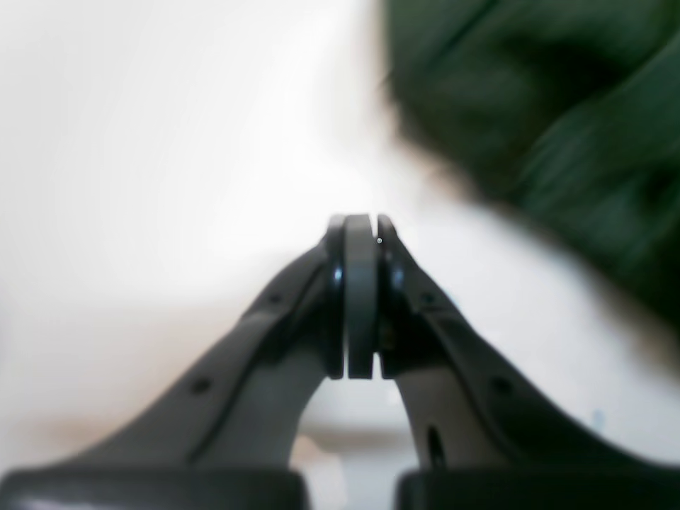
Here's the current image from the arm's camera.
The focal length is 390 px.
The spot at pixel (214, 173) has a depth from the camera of 16.1 cm.
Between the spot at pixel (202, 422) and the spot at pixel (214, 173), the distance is 12.3 cm.
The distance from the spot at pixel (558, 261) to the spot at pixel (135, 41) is 19.6 cm.
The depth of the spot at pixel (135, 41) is 15.8 cm.
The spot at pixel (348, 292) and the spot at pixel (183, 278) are 10.4 cm apart.
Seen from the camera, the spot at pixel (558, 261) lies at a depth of 16.0 cm.
